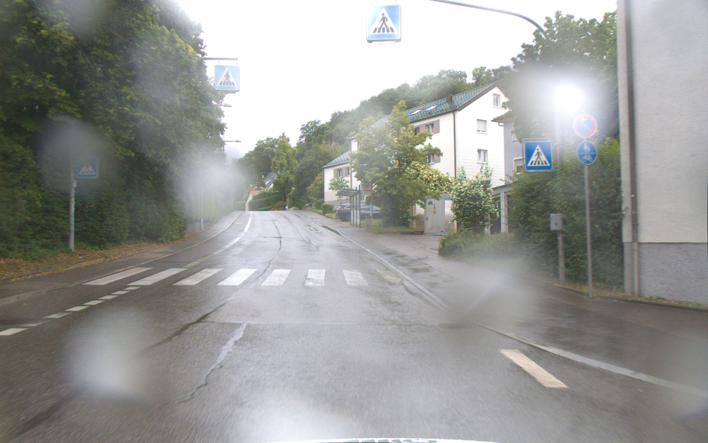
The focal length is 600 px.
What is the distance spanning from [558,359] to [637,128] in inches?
227

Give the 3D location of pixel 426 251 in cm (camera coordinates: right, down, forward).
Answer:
(256, 122, 2272)

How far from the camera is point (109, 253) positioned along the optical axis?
64.6ft

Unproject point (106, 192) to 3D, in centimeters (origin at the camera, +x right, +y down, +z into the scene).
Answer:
(-835, -79, 1958)

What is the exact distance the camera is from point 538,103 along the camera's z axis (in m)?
37.2

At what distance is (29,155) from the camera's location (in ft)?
49.1

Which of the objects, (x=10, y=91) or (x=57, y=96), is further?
(x=10, y=91)

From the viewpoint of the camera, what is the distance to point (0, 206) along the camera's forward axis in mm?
14255

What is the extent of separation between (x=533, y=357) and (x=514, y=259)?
31.4 feet

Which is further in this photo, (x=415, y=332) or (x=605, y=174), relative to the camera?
(x=605, y=174)

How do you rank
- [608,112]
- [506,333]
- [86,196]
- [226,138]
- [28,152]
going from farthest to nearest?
[226,138] > [86,196] > [28,152] > [608,112] > [506,333]

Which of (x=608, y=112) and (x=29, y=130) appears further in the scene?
(x=29, y=130)

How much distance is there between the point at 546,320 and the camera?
29.1ft

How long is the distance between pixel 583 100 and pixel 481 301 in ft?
88.3

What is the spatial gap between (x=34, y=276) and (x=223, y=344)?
905 cm

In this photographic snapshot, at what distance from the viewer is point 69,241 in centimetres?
1844

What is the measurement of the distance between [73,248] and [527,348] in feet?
49.4

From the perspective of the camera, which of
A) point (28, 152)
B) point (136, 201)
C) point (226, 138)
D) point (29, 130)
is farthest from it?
point (226, 138)

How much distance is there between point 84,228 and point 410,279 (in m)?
10.6

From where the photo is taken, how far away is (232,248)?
83.0 feet

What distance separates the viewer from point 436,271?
16.3 meters

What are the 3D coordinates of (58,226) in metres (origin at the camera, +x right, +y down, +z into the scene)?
(-8.38, 0.21, 16.53)

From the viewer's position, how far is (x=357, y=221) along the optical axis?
4517 cm
